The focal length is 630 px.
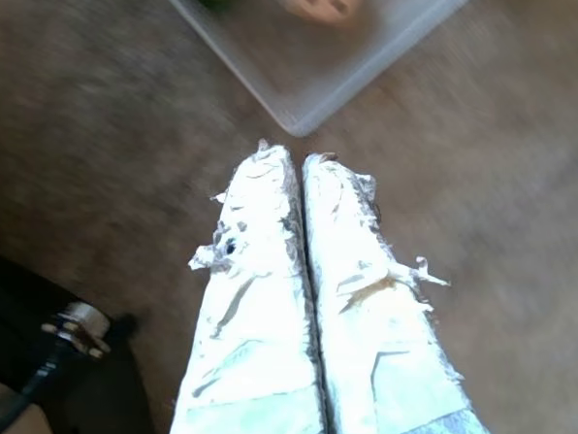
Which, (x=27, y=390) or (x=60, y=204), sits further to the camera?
(x=60, y=204)

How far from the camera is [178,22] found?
506 mm

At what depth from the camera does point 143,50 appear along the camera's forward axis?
511 mm

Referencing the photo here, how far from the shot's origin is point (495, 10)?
52.4cm

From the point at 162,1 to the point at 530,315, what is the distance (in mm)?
454

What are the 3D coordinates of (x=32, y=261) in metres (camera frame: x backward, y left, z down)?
(-0.569, 0.242, 0.042)

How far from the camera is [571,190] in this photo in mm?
588

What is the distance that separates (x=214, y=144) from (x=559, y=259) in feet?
1.128

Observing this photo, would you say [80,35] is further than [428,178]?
No

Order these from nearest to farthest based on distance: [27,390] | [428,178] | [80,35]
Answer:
[27,390] < [80,35] < [428,178]

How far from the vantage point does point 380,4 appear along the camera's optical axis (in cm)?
51.1

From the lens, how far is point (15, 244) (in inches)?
22.08

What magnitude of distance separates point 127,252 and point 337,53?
259mm

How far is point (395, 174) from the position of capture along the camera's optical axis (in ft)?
1.852

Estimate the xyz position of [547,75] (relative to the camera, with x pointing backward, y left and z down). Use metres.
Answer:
(-0.548, -0.219, -0.121)

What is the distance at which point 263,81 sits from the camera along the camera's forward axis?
51.6 cm

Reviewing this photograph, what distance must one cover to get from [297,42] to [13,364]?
0.329 meters

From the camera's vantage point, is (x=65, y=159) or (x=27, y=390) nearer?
(x=27, y=390)

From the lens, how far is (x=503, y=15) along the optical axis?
52.6 cm

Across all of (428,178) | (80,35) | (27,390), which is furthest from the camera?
(428,178)

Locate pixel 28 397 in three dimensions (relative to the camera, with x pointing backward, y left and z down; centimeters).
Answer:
(-34.0, 14.7, 10.1)

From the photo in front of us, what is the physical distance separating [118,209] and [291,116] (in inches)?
7.55

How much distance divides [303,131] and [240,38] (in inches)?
4.34
